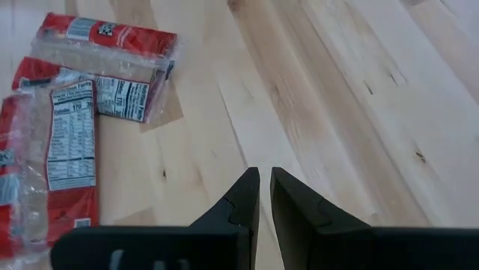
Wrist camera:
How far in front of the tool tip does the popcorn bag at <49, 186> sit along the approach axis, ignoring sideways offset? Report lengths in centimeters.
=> 9.4
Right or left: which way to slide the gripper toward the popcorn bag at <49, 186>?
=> left
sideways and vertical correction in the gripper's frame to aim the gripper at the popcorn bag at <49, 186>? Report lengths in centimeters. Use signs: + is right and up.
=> [-18.8, -6.4]
